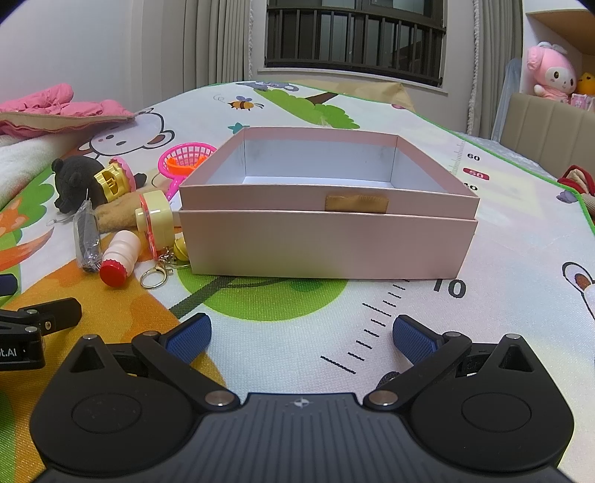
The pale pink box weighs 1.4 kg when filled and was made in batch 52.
Q: distance from camera to the open pink box at (327, 245)? Reply in plain English.
A: Close to 6.7 in.
Q: checking depth order, the red cap at (114, 273) or point (343, 106) nearer the camera? Reply in plain English.
A: The red cap at (114, 273), by the look of it.
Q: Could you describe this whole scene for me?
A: A black gripper with blue pads on its fingertips reaches over a colourful cartoon-patterned mat, facing a pale pink box. Several small items, including a dark plush and a pink plastic basket, lie to the left of the box. Behind them are a window with dark bars, grey curtains and a pink plush on the right.
Q: Find the distance between the black plush at (73, 178) and the camera. Reply in plain English.
A: The camera is 9.3 in from the black plush at (73, 178).
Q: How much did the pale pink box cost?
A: I can't tell the box's price from a photo.
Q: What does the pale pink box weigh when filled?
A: It weighs 1.4 kg when filled.
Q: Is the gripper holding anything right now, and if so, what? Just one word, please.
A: Nothing
